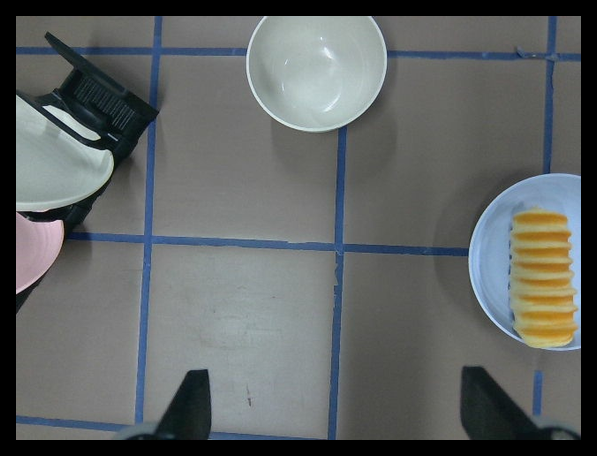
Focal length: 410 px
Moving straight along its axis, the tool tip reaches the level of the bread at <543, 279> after 27.8 cm.
